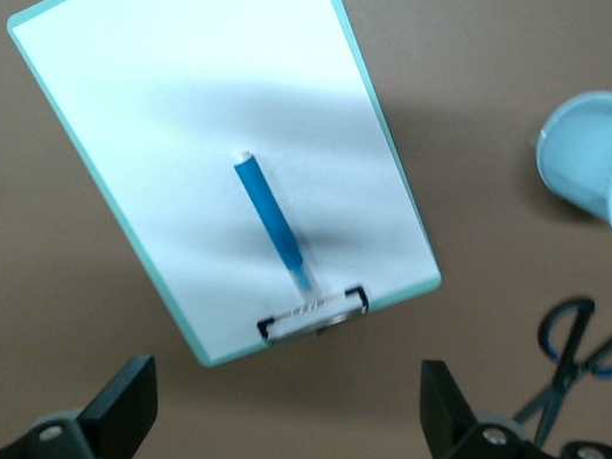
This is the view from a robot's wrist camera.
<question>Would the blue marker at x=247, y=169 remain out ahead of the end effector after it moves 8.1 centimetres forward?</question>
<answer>yes</answer>
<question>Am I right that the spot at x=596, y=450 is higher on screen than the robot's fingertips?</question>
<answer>No.</answer>
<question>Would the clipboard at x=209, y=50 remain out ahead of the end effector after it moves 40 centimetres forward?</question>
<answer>no</answer>
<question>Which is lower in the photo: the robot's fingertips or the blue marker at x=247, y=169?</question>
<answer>The robot's fingertips are lower in the photo.</answer>
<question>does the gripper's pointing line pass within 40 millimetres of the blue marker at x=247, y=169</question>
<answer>no</answer>
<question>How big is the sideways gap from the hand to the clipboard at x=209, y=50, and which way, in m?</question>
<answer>It comes to 0.067 metres left.</answer>
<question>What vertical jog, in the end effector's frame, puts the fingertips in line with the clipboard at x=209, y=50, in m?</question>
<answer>Shift 0.151 metres up.</answer>
